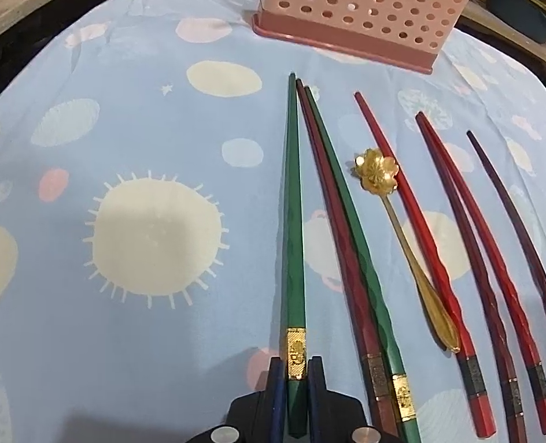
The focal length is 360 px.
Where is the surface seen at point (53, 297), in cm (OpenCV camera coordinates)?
(-9.3, 2.8, 12.6)

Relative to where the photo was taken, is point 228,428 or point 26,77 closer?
point 228,428

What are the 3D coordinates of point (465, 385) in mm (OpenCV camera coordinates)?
(87, 72, 131)

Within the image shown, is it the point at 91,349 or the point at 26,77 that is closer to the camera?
the point at 91,349

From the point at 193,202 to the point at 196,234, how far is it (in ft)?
0.060

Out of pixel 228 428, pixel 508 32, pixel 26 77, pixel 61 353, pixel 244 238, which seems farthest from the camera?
pixel 508 32

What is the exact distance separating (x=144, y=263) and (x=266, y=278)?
0.052m

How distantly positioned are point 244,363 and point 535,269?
19.1cm

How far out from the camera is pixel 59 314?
123 millimetres

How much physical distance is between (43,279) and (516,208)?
0.951 ft

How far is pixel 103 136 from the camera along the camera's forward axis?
185 millimetres

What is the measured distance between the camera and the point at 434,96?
280 millimetres

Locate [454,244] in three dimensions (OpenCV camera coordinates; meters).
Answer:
(0.101, 0.010, 0.180)

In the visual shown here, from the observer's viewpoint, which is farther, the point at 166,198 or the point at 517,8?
the point at 517,8

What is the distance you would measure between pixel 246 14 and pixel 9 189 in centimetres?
27.2

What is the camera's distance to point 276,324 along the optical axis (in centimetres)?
13.7

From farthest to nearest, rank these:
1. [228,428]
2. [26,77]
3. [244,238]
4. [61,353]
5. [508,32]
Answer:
[508,32]
[26,77]
[244,238]
[61,353]
[228,428]

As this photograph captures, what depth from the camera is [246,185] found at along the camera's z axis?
178mm

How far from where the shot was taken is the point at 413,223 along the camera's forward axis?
18.3 centimetres

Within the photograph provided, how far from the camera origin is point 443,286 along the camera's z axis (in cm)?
15.8

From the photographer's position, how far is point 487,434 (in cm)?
11.4

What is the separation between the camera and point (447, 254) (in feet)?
0.574

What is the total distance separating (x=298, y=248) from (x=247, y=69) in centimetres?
15.6
